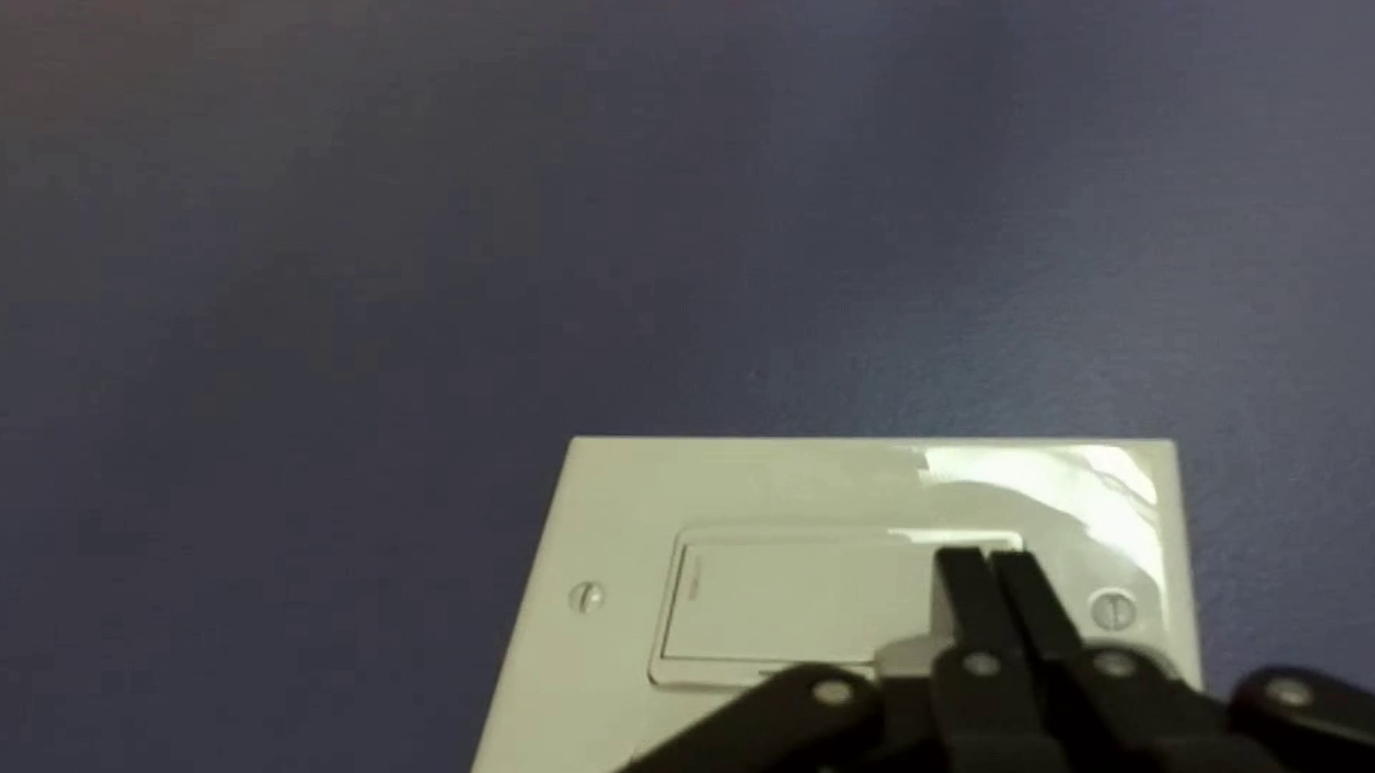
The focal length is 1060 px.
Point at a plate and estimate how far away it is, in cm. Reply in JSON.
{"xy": [736, 483], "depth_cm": 21.3}
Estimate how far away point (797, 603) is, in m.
0.194
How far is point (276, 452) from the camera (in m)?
0.243
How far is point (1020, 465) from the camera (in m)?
0.205
